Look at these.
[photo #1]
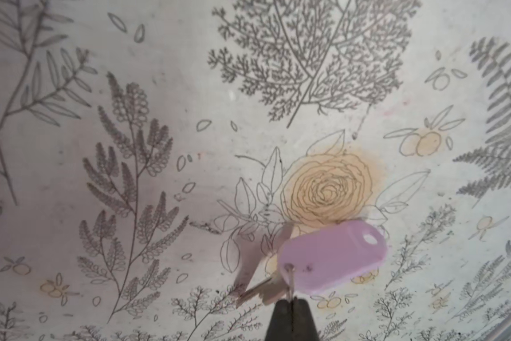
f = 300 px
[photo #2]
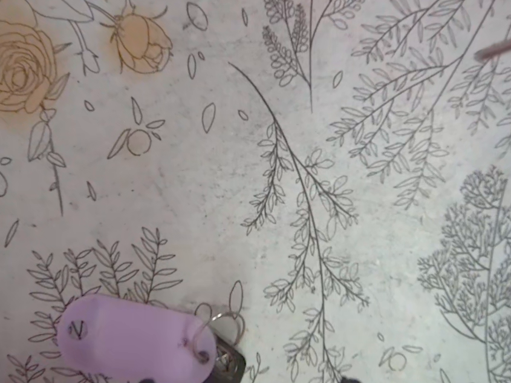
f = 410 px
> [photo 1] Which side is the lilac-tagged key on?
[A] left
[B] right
B
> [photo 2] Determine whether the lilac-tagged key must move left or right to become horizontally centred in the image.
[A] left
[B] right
B
